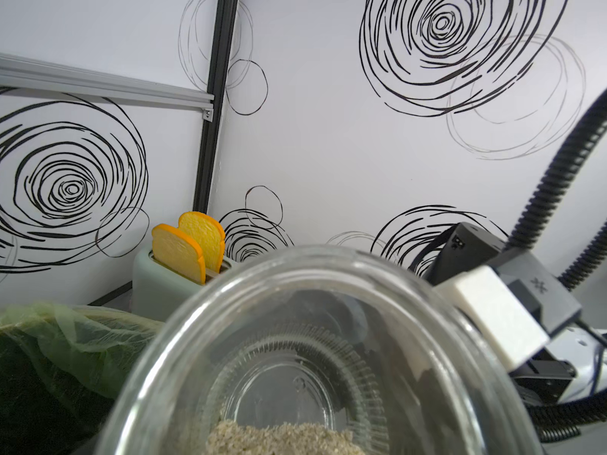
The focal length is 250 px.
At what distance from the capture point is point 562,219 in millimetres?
481

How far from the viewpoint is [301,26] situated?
1.801 feet

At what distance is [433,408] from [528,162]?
569 millimetres

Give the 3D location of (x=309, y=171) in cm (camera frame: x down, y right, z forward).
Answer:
(-13.0, 1.4, 63.2)

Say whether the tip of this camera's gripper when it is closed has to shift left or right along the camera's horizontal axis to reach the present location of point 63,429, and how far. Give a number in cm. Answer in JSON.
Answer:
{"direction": "left", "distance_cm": 25.3}

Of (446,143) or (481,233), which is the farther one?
(446,143)

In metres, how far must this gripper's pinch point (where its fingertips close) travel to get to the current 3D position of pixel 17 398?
0.310

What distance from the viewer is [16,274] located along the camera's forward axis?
1.407ft

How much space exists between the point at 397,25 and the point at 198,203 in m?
0.630

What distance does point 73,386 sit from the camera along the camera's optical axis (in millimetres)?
251

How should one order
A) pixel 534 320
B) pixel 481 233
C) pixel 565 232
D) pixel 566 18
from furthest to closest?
pixel 565 232, pixel 566 18, pixel 481 233, pixel 534 320

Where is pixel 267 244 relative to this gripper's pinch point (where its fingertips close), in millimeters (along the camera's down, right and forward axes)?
(-4, -105, 646)

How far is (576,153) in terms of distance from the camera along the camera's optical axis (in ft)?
0.314

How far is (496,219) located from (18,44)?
2.650 ft

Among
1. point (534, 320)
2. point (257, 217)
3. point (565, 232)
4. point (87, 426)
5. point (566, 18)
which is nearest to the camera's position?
point (534, 320)

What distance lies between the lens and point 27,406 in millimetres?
239

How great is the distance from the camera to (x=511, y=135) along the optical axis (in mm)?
473

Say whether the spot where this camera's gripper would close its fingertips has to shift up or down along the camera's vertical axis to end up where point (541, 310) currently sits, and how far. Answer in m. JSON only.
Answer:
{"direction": "up", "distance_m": 0.024}

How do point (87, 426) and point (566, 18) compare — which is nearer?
point (87, 426)

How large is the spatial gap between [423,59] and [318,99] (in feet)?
0.716

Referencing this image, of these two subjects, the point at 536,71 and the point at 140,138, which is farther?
the point at 140,138

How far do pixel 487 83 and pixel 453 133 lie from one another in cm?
9.0

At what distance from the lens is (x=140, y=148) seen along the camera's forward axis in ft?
1.779

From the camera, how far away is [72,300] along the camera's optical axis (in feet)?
1.739

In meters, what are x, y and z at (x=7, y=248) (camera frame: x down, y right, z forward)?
(0.031, -0.471, 0.407)

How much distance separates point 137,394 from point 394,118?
1.900ft

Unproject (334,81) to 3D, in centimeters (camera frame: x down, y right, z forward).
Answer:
(-29.6, 6.8, 55.4)
